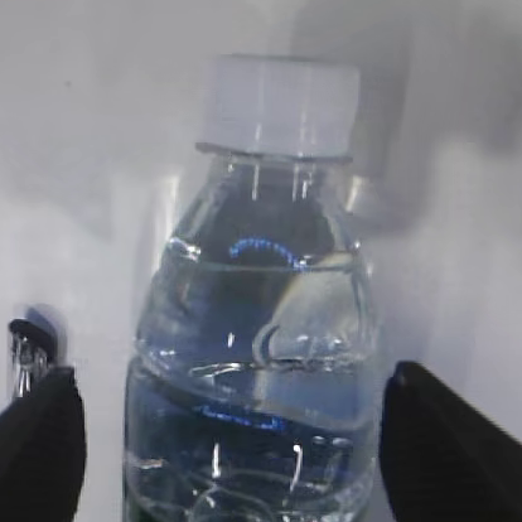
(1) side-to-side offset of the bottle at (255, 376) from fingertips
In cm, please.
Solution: 0.6 centimetres to the right.
